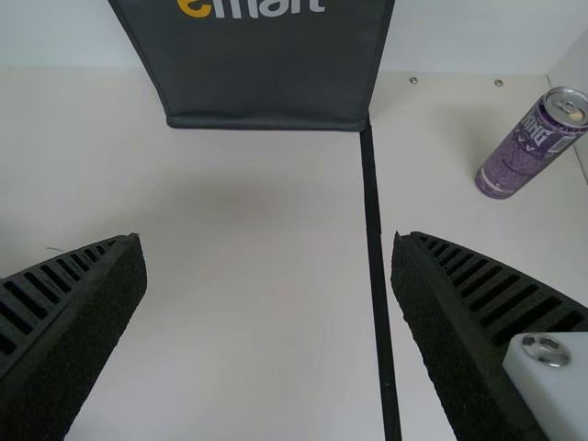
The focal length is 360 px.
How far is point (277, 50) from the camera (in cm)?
41.8
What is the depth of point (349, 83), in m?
0.469
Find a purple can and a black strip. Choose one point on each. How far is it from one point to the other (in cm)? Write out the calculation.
Purple can: pixel (556, 121), depth ≈ 36.2 cm
Black strip: pixel (374, 215), depth ≈ 48.1 cm
Offset in the image plane ≈ 18.5 cm
Depth offset = 48.1 − 36.2 = 11.9 cm
Distance = √(offset in the image plane² + depth offset²) = √(18.5² + 11.9²) = 22.0 cm
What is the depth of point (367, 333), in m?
0.417
